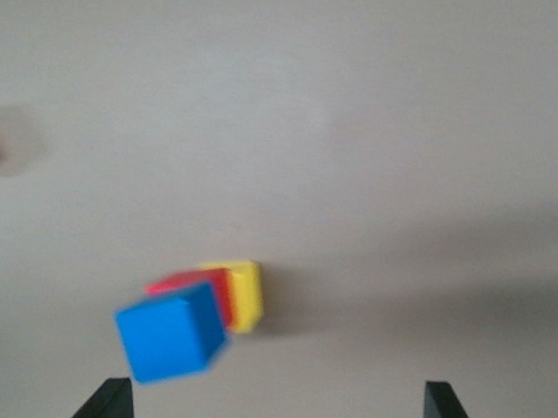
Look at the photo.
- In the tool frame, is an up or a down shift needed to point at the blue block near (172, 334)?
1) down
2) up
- 1
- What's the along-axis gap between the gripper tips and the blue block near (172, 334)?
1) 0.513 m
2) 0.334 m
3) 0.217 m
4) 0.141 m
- 4
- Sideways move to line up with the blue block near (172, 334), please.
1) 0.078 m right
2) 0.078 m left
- 2
